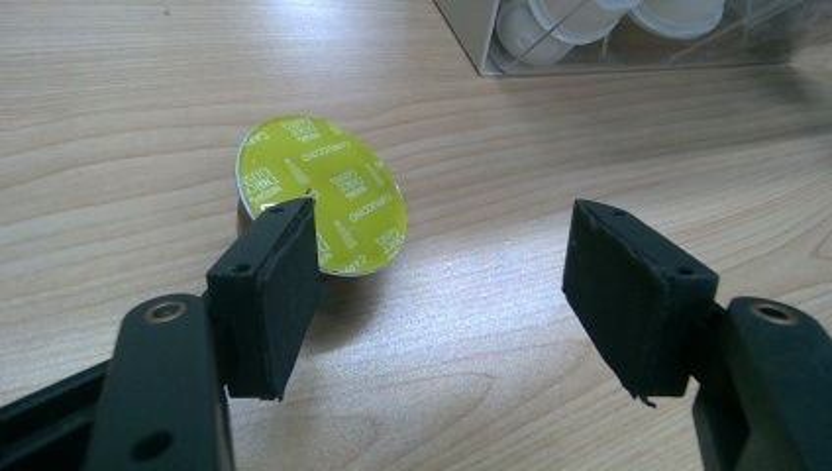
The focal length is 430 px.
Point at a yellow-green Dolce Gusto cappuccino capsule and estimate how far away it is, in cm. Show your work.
Position in the image: (301, 159)
Endpoints: (245, 137), (399, 246)
Span in pixels = √((399 - 245)² + (246 - 137)²) = 189 px
Actual span ≈ 5.3 cm
Distance = focal length · actual span / span in pixels = 430 · 5.3 / 189 = 12.1 cm
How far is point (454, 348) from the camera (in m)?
0.14
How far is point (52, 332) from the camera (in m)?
0.12
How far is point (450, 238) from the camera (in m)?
0.17
